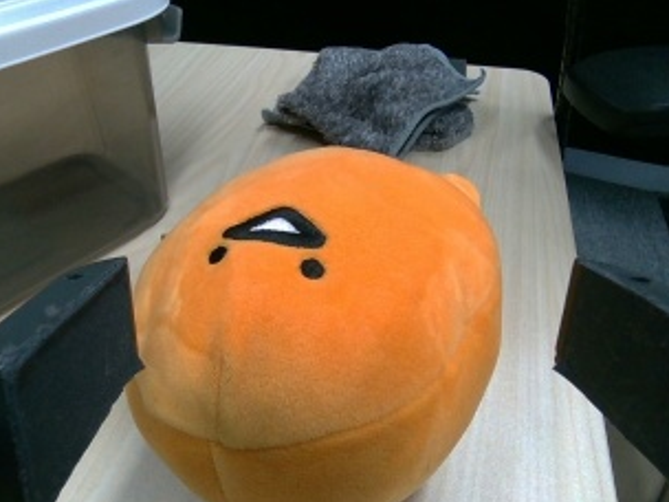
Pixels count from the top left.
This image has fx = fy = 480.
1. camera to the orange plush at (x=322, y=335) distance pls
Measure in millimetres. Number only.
107
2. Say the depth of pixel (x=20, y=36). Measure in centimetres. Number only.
18.8
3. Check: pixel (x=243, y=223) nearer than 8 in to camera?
yes
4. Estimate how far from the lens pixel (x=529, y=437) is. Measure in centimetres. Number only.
19.7
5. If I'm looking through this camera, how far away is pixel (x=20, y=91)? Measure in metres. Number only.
0.208
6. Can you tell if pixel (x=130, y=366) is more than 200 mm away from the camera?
no
